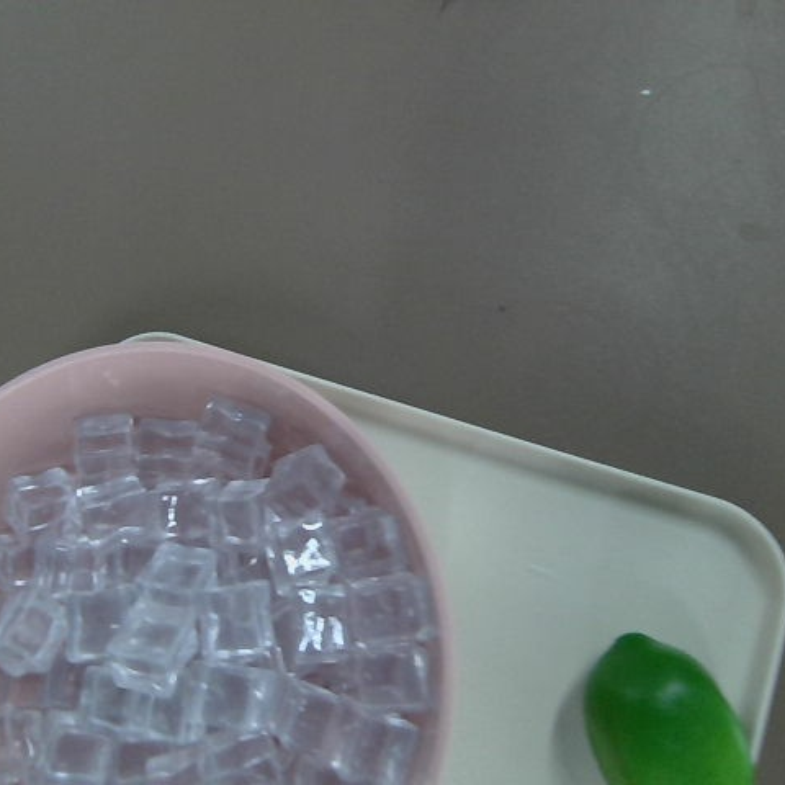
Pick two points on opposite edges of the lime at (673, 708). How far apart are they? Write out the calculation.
Real size: about 5.0 cm
Edges: (583, 708), (733, 708)
Size in the image = 733 - 583 = 150 px
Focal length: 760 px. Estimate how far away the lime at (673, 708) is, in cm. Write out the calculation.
Distance from the camera = focal length * real size / size in the image = 760 * 5.0 / 150 = 25.3 cm
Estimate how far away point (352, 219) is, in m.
0.358
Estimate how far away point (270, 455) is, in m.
0.284
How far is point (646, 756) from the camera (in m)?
0.255
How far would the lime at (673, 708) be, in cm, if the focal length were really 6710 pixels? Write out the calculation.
Distance from the camera = focal length * real size / size in the image = 6710 * 5.0 / 150 = 223.7 cm
